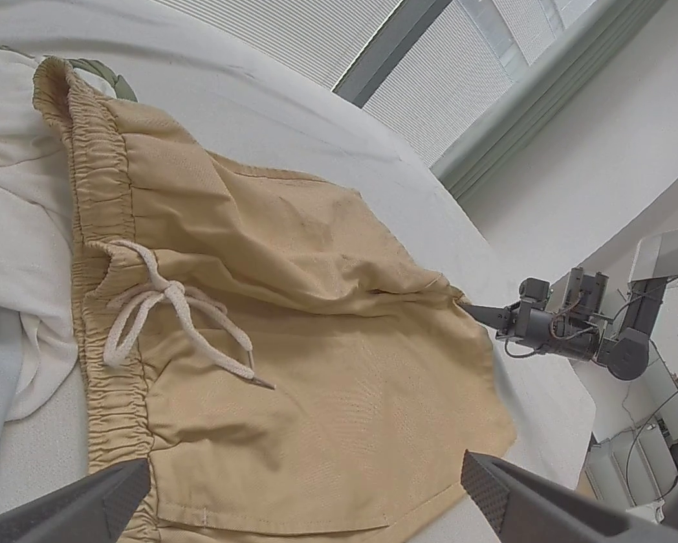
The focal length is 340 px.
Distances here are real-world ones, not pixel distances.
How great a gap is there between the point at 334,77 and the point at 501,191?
1227 millimetres

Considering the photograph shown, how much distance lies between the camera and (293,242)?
31.7 cm

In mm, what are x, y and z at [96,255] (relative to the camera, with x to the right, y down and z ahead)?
(-134, -10, 157)

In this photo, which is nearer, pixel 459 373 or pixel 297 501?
pixel 297 501

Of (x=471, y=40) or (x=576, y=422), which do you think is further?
(x=471, y=40)

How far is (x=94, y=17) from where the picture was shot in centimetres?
40.5

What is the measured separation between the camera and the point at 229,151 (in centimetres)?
38.7

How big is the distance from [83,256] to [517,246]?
85.12 inches

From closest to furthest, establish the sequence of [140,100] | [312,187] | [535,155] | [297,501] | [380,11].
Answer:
1. [297,501]
2. [140,100]
3. [312,187]
4. [380,11]
5. [535,155]

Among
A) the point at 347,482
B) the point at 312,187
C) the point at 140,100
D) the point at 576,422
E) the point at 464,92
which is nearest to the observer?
the point at 347,482

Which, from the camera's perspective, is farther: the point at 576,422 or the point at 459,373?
the point at 576,422

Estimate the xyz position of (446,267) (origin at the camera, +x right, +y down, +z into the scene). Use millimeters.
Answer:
(206, -8, 637)

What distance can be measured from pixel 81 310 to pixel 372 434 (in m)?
0.225

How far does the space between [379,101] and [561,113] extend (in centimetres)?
118.9

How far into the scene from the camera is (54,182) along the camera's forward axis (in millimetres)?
154

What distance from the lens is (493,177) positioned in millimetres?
1988

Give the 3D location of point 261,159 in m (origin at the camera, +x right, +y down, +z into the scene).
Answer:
(-0.100, -0.150, 0.428)

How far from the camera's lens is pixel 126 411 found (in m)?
0.134

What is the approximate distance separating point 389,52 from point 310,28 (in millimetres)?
341

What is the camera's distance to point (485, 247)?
3.734 feet

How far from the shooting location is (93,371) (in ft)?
0.446

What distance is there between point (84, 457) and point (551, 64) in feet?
7.104

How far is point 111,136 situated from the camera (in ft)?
0.515
